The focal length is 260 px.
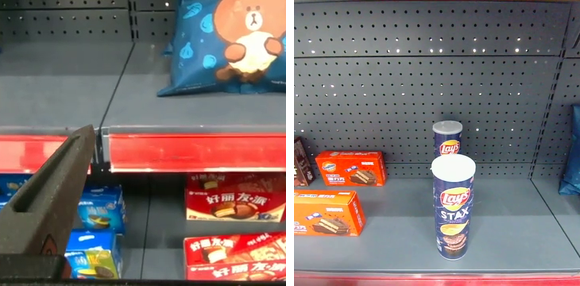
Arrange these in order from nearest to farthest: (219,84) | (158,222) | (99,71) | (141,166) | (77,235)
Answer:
(141,166), (219,84), (99,71), (77,235), (158,222)

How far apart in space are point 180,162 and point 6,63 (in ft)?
1.18

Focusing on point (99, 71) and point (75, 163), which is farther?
point (99, 71)

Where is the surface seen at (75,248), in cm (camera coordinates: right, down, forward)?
(-12.4, 19.7, 50.8)

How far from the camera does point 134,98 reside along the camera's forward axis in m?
0.34

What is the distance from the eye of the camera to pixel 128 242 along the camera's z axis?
651 millimetres

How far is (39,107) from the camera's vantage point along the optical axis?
0.34 metres

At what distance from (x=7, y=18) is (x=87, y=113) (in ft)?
1.14

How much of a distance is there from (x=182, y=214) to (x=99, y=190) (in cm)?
23.3

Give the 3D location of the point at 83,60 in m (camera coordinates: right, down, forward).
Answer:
(-0.097, -0.139, 0.457)

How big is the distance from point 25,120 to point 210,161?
21.3 centimetres

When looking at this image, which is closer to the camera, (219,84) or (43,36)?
(219,84)

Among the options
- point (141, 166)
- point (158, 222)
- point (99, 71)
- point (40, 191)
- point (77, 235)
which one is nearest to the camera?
point (40, 191)

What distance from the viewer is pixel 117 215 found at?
0.61 meters

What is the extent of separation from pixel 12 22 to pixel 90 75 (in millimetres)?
247

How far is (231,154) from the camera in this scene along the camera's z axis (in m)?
0.27

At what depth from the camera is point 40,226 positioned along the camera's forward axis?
0.08 metres

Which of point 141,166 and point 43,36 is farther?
point 43,36

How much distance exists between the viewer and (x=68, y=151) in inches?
4.30

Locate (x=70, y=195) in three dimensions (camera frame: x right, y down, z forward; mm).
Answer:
(-26, 19, 99)

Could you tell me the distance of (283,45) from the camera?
283mm

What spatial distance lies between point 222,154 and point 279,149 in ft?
0.20

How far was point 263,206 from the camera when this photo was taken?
61.1cm
